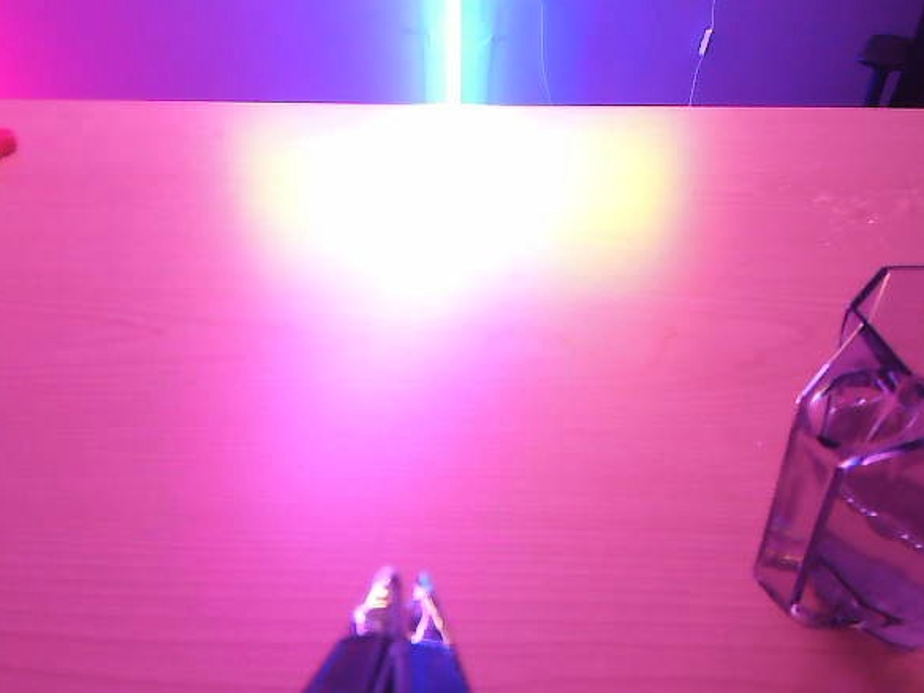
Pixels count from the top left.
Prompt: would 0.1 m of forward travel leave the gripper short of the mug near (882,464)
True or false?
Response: false

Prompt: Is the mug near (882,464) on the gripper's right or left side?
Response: Easy: right.

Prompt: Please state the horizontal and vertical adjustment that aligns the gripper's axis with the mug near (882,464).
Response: It's 0.107 m right and 0.038 m down in the gripper's frame.

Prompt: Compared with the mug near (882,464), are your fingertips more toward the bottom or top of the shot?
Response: The fingertips are nearer the bottom of the shot than the mug near (882,464).

